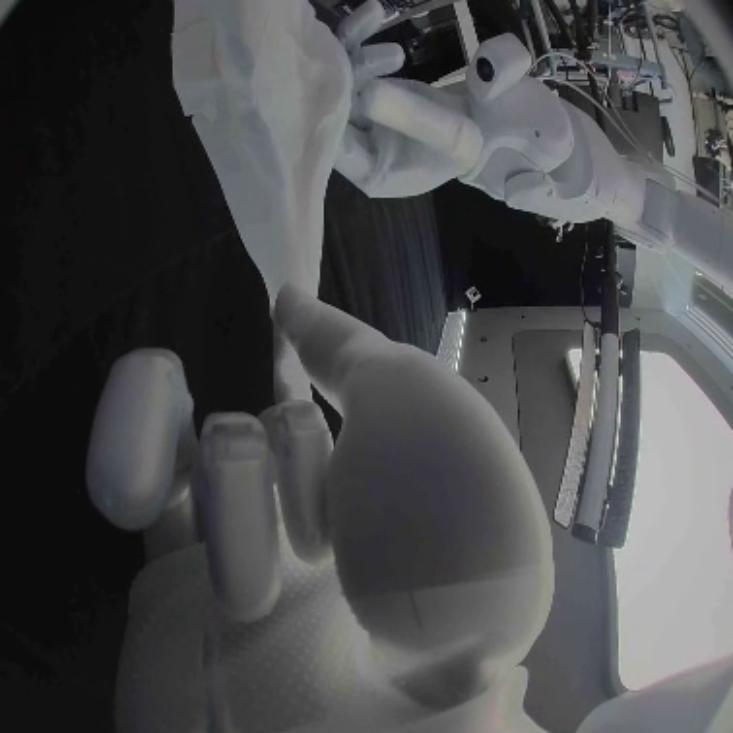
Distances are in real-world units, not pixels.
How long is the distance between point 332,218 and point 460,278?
2.30m

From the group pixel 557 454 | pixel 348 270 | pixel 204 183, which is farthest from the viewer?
pixel 557 454

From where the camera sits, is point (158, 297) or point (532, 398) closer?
point (158, 297)

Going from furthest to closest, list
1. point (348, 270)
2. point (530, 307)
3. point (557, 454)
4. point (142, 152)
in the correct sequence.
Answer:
point (530, 307) → point (557, 454) → point (348, 270) → point (142, 152)

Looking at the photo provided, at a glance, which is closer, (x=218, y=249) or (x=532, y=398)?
(x=218, y=249)

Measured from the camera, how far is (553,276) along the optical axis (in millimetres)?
2376

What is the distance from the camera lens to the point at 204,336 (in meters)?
0.48

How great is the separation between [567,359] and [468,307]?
1.27 m

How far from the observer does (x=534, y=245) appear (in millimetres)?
2308

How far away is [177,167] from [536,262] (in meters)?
3.01

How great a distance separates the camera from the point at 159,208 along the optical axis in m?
0.37

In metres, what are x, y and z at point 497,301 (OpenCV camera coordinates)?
(1.509, -0.609, 2.798)

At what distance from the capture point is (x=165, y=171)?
0.37 metres

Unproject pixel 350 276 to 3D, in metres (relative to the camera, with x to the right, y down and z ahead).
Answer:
(-0.060, -0.278, 0.985)

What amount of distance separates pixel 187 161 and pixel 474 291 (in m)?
2.92

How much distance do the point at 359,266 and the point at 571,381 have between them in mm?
1874

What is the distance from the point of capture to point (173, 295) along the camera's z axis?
41.2 cm

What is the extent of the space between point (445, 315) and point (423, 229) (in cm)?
105.8

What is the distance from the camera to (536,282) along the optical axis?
2.50 metres

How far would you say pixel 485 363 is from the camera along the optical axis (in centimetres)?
221.6

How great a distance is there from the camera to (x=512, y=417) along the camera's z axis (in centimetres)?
171.7

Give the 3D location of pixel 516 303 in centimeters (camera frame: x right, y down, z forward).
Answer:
(172.2, -59.2, 271.9)

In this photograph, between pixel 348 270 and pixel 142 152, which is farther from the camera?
pixel 348 270
